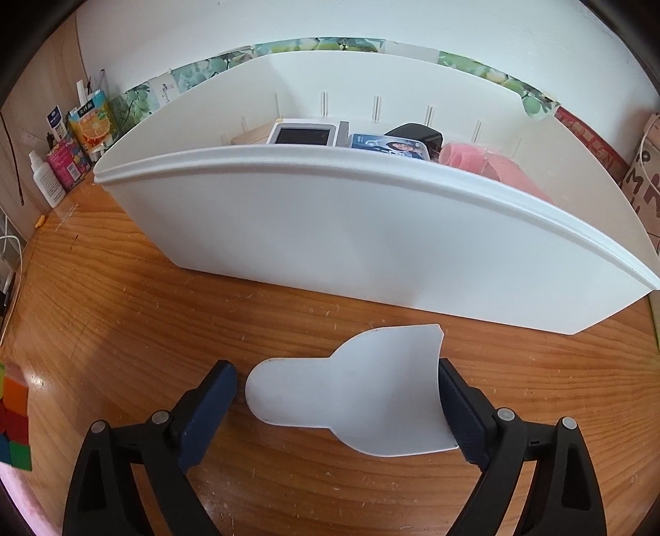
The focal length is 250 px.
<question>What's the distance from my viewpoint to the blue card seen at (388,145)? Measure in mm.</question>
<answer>151 mm</answer>
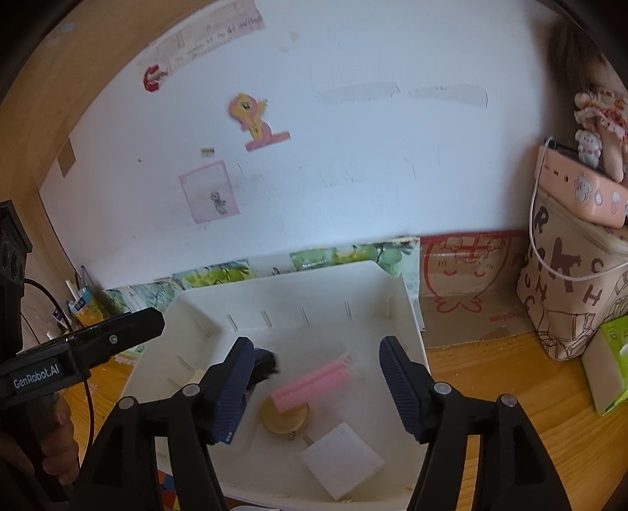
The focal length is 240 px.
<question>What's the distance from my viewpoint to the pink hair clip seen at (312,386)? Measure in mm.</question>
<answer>224 mm</answer>
